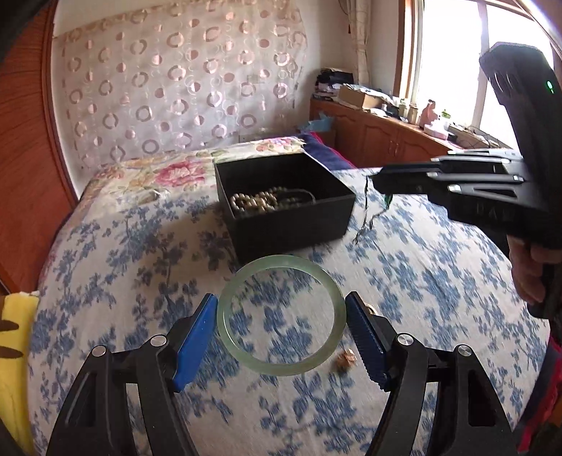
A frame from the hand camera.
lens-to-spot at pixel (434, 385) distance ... 113 mm
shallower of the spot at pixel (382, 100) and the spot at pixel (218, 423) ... the spot at pixel (218, 423)
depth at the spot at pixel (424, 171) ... 124 mm
